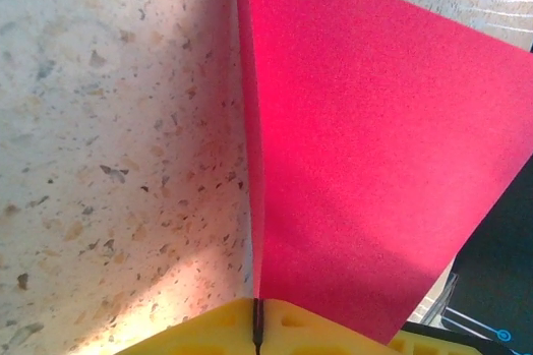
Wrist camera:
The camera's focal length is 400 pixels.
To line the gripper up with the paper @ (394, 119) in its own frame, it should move 32 mm right and 42 mm up.
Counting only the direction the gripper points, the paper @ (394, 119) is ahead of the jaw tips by 24 mm.
